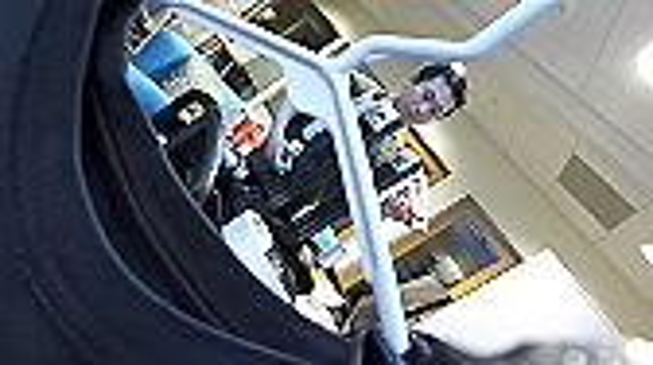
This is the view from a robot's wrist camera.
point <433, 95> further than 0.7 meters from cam yes
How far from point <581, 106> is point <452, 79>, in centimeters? It comes to 175.8 centimeters.
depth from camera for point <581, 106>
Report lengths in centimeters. Roughly 229.9 centimeters.
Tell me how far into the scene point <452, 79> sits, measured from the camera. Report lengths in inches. Its depth is about 44.4 inches.
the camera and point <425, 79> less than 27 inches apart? no
